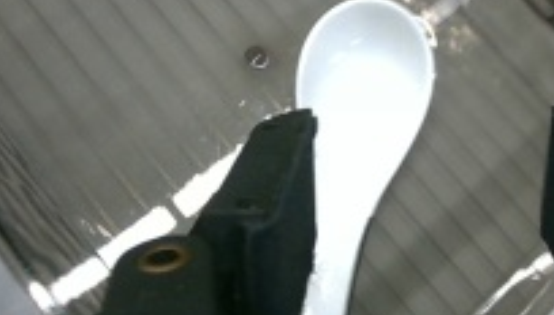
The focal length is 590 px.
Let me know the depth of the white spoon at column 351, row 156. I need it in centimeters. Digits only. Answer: 18.7
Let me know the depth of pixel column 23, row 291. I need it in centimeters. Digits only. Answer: 18.2
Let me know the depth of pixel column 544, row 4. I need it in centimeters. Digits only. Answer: 20.1
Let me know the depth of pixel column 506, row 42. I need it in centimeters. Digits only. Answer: 20.7
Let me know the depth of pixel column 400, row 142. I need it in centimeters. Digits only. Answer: 18.7
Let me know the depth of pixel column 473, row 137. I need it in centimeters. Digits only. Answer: 19.8
